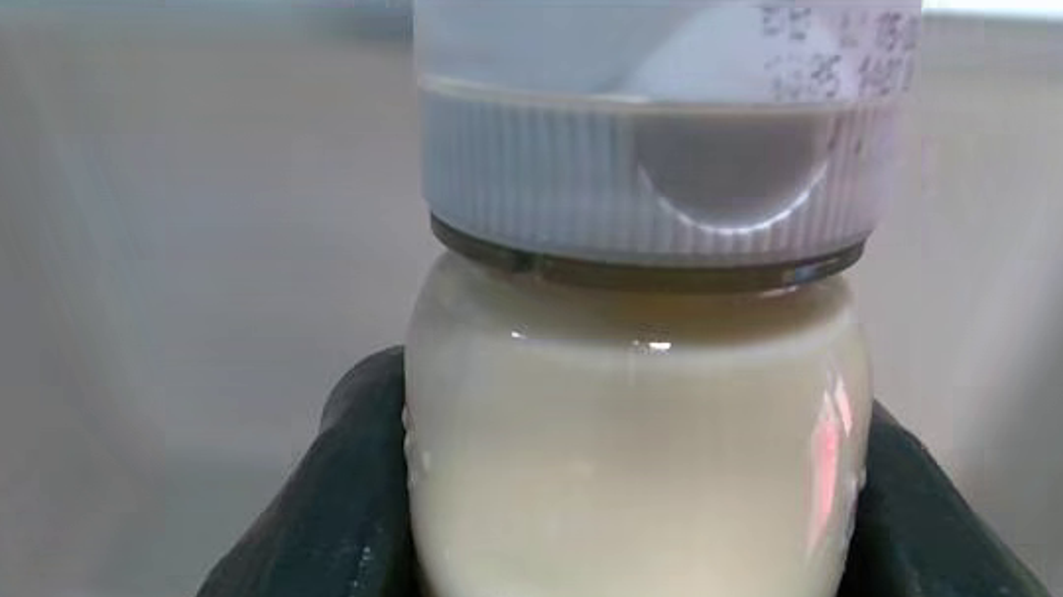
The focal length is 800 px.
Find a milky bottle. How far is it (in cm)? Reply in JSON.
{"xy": [682, 511], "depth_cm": 5.9}
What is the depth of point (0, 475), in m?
0.253
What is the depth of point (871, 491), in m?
0.067
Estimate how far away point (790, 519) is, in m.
0.061
